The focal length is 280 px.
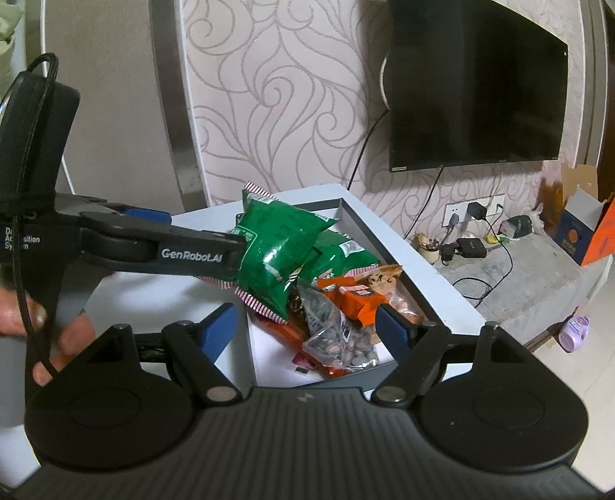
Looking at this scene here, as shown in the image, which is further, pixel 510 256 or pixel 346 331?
pixel 510 256

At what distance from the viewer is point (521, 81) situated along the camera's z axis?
0.63 m

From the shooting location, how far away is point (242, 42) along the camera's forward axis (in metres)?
0.52

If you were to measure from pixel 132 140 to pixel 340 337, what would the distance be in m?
0.58

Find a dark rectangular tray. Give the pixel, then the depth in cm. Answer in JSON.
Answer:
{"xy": [358, 219], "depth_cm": 40.9}

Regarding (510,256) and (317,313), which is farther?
(510,256)

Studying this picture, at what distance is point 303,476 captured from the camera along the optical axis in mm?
35

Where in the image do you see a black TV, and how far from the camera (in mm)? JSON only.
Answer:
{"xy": [477, 89], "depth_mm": 619}

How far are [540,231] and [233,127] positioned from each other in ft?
4.26

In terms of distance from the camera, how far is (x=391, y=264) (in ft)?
1.05

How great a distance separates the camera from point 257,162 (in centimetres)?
67.3

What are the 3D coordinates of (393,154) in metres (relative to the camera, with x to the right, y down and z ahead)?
(0.216, -0.217, 0.671)

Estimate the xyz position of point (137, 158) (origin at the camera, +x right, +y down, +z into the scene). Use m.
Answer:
(-0.369, -0.184, 0.536)

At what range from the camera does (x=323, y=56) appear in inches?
22.63

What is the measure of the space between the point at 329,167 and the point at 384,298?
0.53 metres

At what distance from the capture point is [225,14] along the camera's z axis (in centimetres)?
46.5

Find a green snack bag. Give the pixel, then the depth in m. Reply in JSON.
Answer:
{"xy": [277, 246], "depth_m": 0.269}

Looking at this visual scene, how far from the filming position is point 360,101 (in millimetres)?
654

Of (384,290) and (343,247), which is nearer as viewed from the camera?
(384,290)

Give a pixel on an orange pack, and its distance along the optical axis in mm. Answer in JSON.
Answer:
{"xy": [358, 296], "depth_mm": 247}

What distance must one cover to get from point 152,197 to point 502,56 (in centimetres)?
104.5
